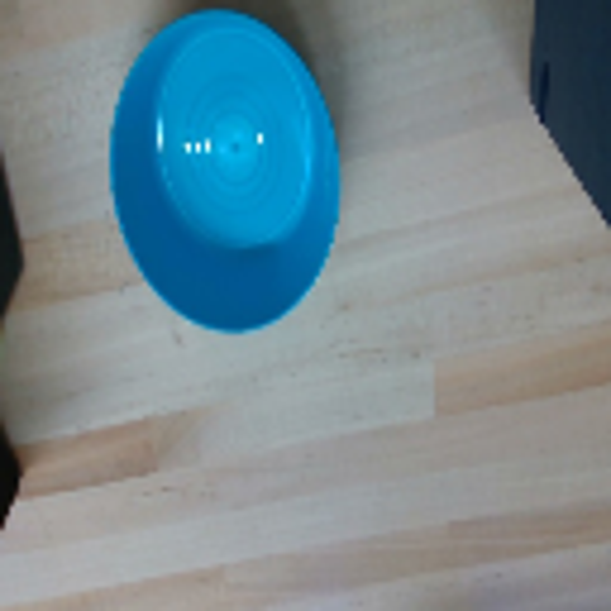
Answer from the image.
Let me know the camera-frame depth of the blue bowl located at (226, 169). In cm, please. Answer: 33.8
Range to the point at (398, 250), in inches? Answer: 14.1
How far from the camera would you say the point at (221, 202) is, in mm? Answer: 345
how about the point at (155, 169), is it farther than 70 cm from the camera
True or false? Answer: false
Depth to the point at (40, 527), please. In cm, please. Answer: 42.9
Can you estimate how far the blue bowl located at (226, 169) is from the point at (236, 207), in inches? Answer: 0.7
